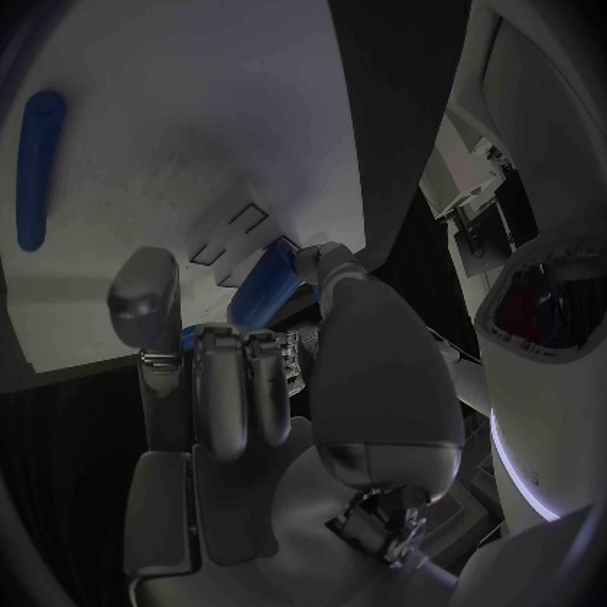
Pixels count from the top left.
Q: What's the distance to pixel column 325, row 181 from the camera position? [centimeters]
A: 13.3 centimeters
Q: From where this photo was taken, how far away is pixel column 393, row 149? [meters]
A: 0.129 meters
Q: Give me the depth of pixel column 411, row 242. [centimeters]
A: 107.1 centimeters
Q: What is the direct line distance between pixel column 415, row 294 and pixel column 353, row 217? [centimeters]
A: 108.6 centimeters
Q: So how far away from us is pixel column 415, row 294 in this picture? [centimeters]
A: 109.0 centimeters
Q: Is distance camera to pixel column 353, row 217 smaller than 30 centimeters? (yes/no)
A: yes
